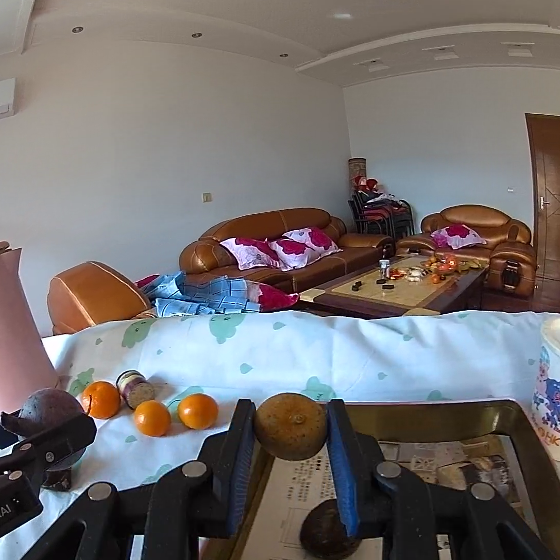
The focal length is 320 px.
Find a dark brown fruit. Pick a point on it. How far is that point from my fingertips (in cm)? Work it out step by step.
Where the fingertips would meet: pixel (290, 414), depth ≈ 12.9 cm
Dark brown fruit: pixel (290, 424), depth ≈ 10.5 cm
Ahead = object depth − fingertip depth = 10.5 − 12.9 = -2.4 cm
Right of the fingertips ≈ 0.0 cm
Down from the fingertips ≈ -0.3 cm
Total distance = √(ahead² + right² + down²) = √((-2.4)² + 0.0² + (-0.3)²) = 2.4 cm
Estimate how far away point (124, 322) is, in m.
0.42
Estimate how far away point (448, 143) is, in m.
3.19
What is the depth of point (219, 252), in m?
2.50
